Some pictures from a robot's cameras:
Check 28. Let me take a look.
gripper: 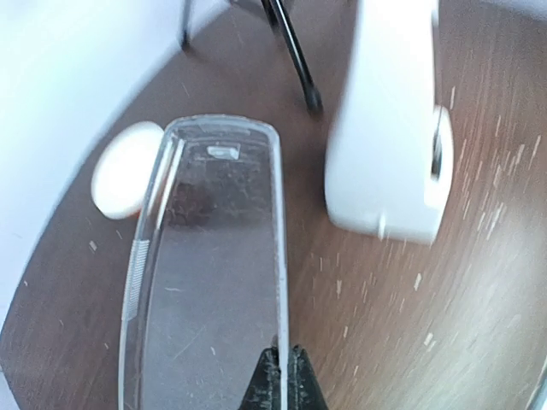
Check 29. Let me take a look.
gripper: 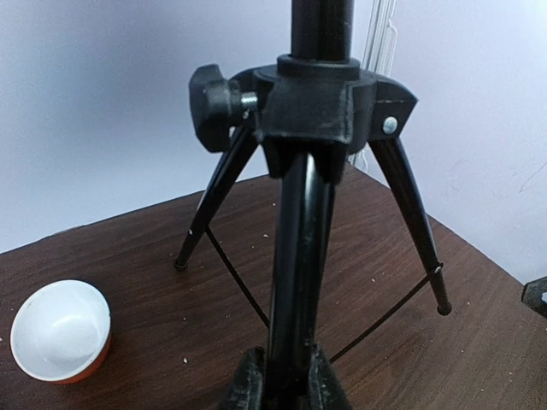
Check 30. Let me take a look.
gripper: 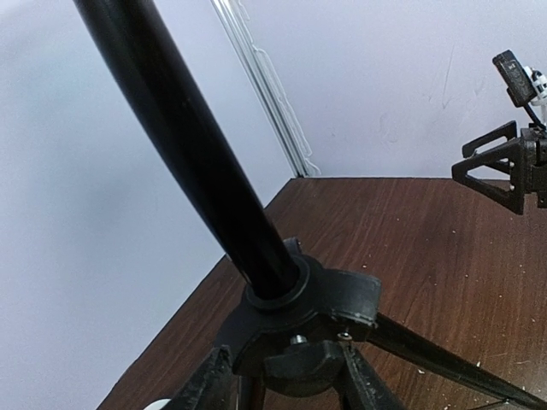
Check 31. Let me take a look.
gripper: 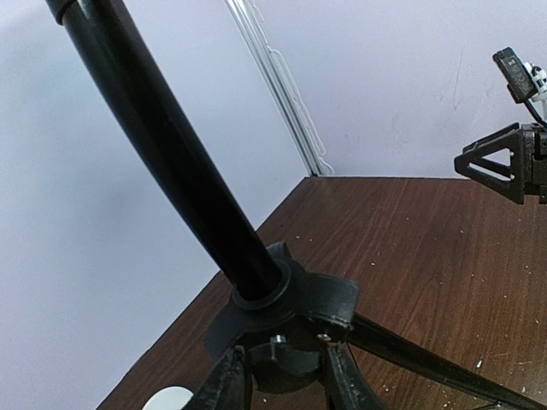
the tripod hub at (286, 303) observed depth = 10.2 centimetres
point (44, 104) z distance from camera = 34.6 centimetres
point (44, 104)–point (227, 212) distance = 49.4 centimetres
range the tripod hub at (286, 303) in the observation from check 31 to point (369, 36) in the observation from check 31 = 56.9 centimetres
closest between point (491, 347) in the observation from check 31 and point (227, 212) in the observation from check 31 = point (227, 212) in the observation from check 31
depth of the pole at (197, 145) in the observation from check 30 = 7.0 centimetres
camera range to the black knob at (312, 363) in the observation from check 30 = 7.9 centimetres
